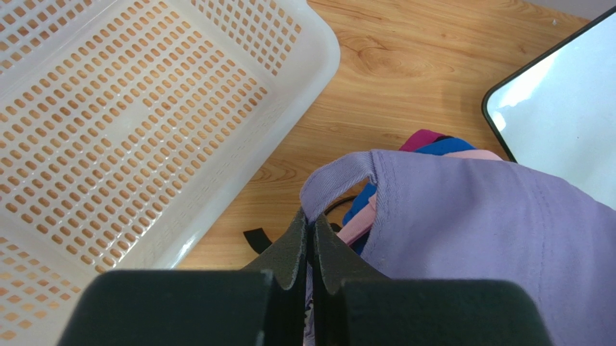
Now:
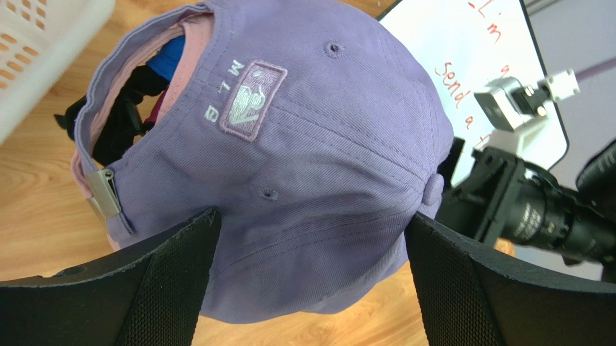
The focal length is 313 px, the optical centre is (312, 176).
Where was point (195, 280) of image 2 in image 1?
on the gripper
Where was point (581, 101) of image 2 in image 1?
out of view
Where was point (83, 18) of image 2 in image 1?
[290, 55]
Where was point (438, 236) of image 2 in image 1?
on the gripper
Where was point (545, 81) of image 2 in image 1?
out of view
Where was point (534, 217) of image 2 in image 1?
out of view
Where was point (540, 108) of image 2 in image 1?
out of view
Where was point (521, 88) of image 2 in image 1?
out of view
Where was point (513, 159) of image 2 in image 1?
out of view
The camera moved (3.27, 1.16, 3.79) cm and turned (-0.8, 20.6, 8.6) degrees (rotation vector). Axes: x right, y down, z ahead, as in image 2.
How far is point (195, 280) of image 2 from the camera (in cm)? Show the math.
In image 1: it moves with the camera, so can't triangulate
Depth ≈ 12.0 cm
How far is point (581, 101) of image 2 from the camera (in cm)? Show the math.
In image 1: out of view, so can't triangulate
Depth ≈ 64.3 cm
